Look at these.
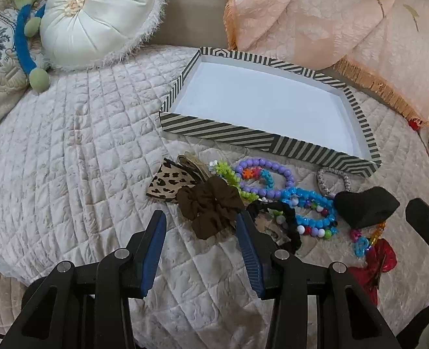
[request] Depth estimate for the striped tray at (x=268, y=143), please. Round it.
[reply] 24 cm
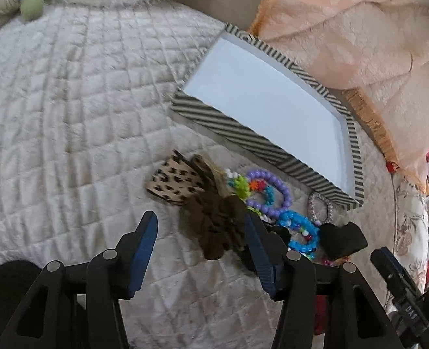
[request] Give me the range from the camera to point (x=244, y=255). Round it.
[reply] 18 cm
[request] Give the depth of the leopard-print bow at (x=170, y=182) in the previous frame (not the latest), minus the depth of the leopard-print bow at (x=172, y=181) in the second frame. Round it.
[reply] 3 cm
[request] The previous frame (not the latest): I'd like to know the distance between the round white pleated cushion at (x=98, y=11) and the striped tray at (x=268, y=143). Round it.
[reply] 45 cm
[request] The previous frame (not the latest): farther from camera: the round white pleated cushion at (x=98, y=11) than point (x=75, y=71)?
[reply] No
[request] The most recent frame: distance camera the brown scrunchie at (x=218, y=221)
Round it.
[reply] 16 cm
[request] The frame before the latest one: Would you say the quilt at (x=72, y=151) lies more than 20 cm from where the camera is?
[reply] Yes
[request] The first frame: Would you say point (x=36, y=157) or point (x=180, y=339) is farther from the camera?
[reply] Point (x=36, y=157)
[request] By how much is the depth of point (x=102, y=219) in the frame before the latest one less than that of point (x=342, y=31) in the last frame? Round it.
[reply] 10 cm
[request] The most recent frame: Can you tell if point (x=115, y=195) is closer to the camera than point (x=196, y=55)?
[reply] Yes
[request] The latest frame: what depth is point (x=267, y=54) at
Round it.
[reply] 32 cm
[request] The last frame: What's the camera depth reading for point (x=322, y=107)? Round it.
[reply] 37 cm
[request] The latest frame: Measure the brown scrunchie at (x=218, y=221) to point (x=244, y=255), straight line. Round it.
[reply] 5 cm
